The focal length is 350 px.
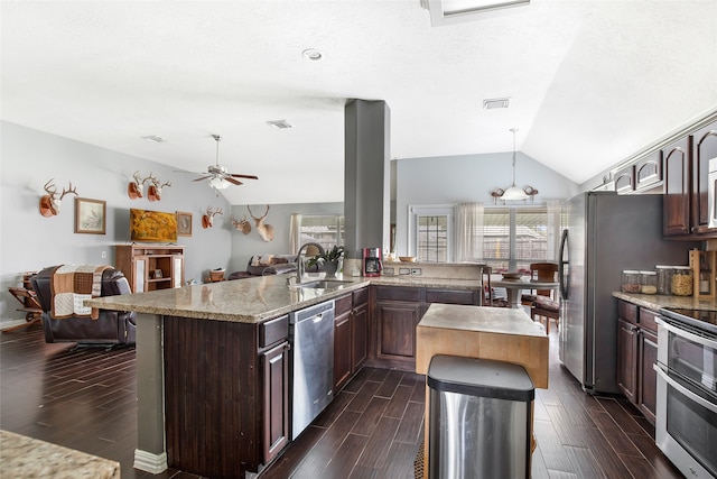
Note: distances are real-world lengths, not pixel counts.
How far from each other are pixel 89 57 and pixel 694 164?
506 centimetres

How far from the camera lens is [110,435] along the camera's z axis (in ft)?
7.48

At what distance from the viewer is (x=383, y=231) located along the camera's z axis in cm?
398

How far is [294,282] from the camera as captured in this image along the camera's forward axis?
9.93ft

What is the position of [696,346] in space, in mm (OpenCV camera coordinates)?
(1764, 556, 1849)

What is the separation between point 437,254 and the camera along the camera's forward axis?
22.3 feet

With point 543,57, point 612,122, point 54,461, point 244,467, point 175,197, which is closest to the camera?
point 54,461

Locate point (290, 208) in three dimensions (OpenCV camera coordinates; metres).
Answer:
(-1.80, -0.83, 9.38)

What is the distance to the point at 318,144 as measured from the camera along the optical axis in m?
5.89

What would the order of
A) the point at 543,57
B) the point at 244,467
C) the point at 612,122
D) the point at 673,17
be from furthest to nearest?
the point at 612,122 > the point at 543,57 > the point at 673,17 > the point at 244,467

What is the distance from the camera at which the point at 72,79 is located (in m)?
3.63

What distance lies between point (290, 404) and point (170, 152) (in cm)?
597

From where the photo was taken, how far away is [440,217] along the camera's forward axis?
679 cm

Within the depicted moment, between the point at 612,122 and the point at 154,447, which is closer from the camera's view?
the point at 154,447

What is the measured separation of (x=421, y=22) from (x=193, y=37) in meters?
1.81

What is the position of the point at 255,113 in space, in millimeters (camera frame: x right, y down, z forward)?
(-1320, -1615, 4559)

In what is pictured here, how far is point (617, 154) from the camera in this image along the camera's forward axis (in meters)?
4.35

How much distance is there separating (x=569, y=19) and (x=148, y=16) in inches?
121

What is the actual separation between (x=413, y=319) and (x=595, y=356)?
1524mm

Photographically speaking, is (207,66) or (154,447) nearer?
(154,447)

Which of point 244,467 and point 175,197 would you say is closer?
point 244,467

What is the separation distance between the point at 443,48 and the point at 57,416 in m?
4.05

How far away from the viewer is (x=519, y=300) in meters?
4.91
